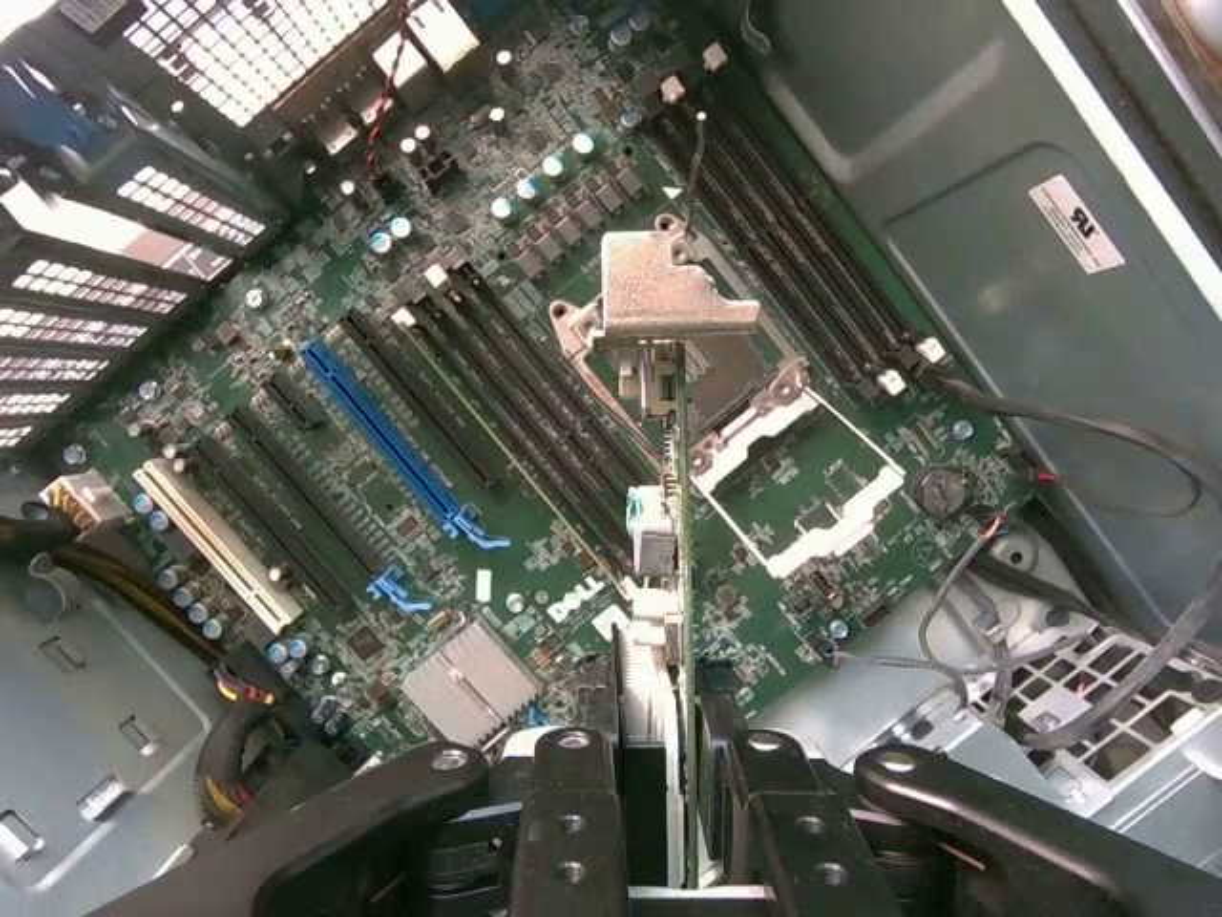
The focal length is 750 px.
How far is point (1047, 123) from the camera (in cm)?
19.2
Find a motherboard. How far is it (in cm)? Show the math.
Location: (375, 459)
Endpoints: (332, 169), (759, 710)
Span in pixels = sqrt((759 - 332)**2 + (710 - 169)**2) = 689 px
Real span ~ 28.8 cm
Depth = focal length * real span / span in pixels = 750 * 28.8 / 689 = 31.3 cm
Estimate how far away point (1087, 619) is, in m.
0.337
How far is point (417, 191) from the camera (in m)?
0.302
